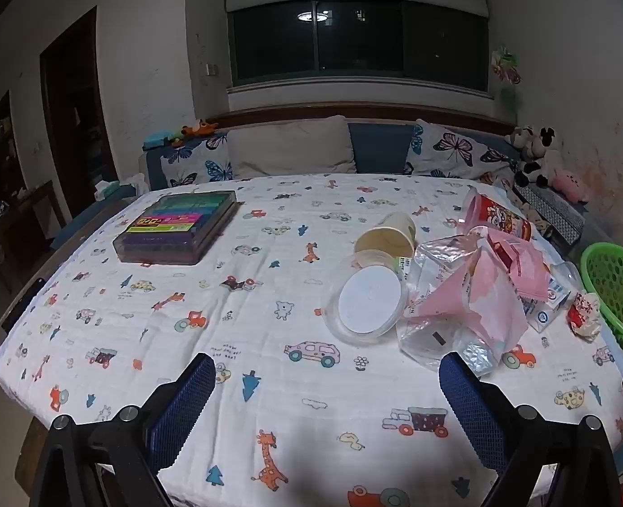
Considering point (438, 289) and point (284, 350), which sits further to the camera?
point (284, 350)

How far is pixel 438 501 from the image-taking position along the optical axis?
12.3 centimetres

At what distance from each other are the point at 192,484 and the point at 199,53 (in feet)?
6.518

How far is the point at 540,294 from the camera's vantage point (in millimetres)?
209

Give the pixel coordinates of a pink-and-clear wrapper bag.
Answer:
[474, 299]

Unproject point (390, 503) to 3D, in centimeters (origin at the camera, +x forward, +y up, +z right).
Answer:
(13.0, -17.5, 5.4)

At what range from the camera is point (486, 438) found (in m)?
0.056

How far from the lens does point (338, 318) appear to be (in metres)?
0.290

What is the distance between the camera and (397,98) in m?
1.748

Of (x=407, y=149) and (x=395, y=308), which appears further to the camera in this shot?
(x=407, y=149)

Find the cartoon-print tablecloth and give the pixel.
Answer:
(245, 312)

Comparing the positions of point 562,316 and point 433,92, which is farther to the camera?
point 433,92

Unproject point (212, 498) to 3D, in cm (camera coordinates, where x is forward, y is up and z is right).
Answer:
(13.7, -18.1, -7.9)

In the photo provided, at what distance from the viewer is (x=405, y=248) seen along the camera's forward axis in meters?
0.314

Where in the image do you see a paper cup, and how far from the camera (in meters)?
(388, 237), 0.320 meters

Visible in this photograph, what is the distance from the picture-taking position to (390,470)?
0.502 ft

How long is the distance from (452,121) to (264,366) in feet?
5.751

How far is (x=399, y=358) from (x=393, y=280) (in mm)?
76

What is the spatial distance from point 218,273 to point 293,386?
211 millimetres

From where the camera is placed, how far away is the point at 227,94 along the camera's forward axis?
1.845m

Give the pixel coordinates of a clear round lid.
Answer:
(365, 304)
